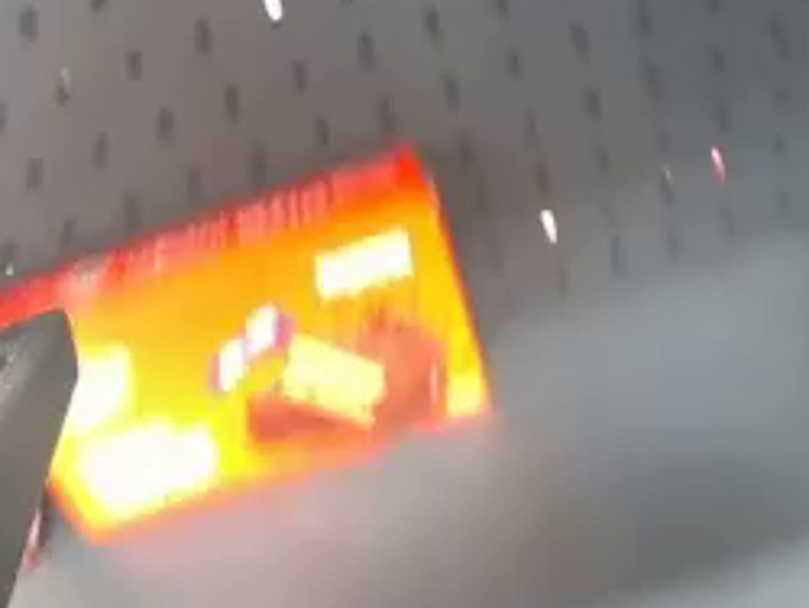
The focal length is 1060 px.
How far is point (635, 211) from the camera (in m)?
0.432
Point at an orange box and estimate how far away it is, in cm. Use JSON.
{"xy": [276, 321], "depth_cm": 37.9}
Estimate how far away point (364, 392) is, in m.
0.409
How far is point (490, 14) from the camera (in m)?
0.363
